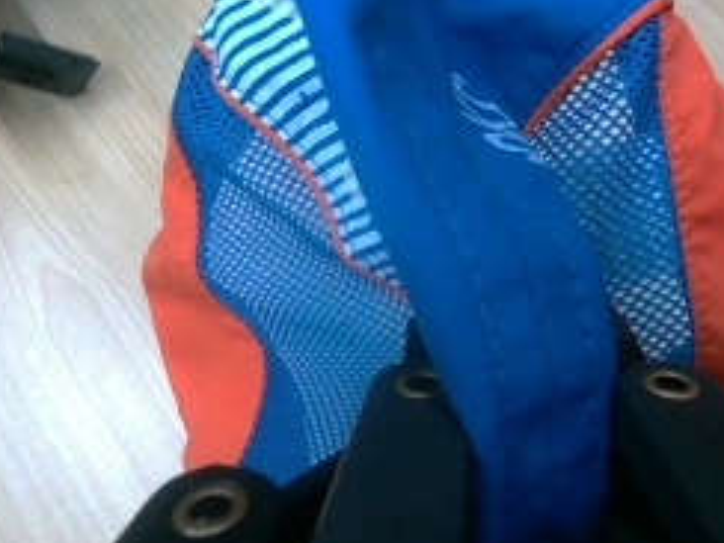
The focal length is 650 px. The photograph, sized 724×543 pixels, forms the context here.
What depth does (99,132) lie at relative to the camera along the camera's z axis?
312 millimetres

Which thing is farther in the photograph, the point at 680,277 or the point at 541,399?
the point at 680,277

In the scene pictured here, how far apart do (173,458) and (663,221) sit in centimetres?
21.5

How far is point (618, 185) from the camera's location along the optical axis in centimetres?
10.0

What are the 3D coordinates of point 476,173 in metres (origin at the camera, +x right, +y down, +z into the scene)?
(0.014, -0.012, 0.078)

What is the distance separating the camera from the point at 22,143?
1.028 feet

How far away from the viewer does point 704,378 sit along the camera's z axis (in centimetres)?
7.1

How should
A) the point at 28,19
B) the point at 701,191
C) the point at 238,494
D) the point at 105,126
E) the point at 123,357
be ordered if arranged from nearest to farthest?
the point at 238,494 → the point at 701,191 → the point at 123,357 → the point at 105,126 → the point at 28,19

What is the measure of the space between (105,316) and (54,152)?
85 millimetres

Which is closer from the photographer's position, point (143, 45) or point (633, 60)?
point (633, 60)

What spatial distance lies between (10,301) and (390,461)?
267 millimetres

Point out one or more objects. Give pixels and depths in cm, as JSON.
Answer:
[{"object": "cap", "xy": [529, 268], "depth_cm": 7.2}]

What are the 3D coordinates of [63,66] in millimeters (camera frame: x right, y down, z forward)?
(-128, -89, 296)

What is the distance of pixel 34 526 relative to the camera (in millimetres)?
255

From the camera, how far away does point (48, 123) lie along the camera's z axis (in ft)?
1.037

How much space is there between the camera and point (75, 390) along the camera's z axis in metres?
0.271

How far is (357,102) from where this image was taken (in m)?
0.077

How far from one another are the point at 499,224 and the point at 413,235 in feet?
0.034
